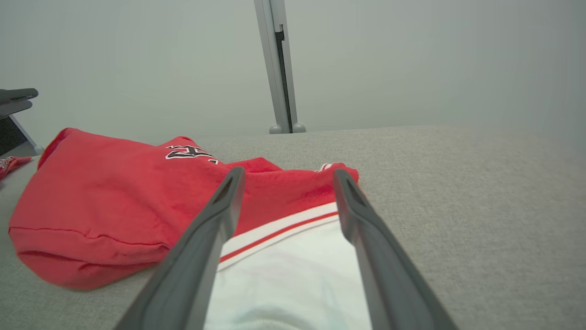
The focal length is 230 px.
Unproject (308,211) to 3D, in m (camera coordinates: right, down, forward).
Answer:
(0.013, 0.042, 0.194)

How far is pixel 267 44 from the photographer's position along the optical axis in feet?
1.81

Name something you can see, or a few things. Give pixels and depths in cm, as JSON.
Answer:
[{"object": "sleeve", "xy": [284, 279], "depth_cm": 15.7}, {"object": "grey metal post", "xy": [276, 68], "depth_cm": 58.8}]

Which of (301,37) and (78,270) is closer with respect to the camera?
(78,270)

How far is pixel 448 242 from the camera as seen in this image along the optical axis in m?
0.17

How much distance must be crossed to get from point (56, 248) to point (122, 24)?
2.081 ft

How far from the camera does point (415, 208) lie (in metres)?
0.21

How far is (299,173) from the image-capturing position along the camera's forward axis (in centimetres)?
19.3

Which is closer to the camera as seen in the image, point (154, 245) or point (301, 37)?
point (154, 245)

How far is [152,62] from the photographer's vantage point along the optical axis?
1.975 feet

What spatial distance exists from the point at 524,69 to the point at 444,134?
0.44 metres

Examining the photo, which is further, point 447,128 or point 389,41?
point 389,41

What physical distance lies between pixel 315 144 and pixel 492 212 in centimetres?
21.4

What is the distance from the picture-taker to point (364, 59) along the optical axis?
54.7cm

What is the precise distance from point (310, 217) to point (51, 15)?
876 millimetres

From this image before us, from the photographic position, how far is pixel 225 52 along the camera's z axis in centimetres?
56.9

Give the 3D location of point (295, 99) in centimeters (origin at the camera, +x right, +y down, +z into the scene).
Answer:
(0.6, -17.6, 62.5)

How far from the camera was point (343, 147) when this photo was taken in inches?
12.32
